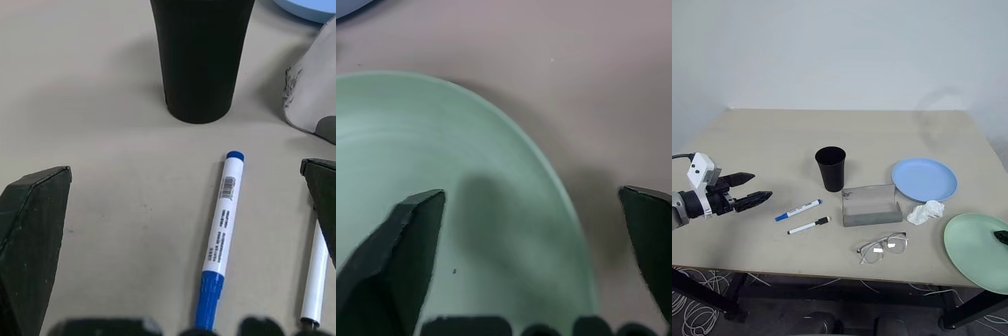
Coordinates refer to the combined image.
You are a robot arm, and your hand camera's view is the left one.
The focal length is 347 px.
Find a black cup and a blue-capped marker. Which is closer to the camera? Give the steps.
Black cup: at (202, 34), depth ≈ 20.4 cm
Blue-capped marker: at (217, 248), depth ≈ 17.8 cm
Depths: 17.8 < 20.4
Closer: blue-capped marker
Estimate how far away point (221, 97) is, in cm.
24.6
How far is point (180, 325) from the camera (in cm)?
16.8
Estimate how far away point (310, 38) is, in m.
0.345
